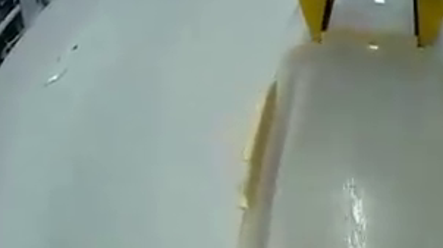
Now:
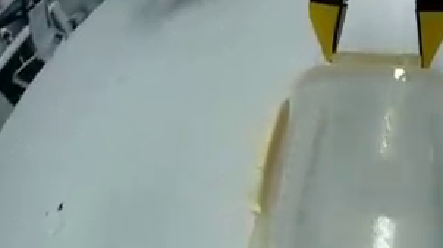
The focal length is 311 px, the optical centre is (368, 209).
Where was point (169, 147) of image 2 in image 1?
out of view
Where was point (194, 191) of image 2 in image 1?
out of view
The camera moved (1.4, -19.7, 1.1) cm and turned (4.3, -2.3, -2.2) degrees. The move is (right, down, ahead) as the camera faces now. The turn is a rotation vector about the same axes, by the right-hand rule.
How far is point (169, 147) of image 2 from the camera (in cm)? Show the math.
Same point in image 1: out of view, so can't triangulate
Depth ≈ 26.7 cm
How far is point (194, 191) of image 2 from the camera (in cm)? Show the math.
Same point in image 1: out of view, so can't triangulate
Depth ≈ 24.4 cm
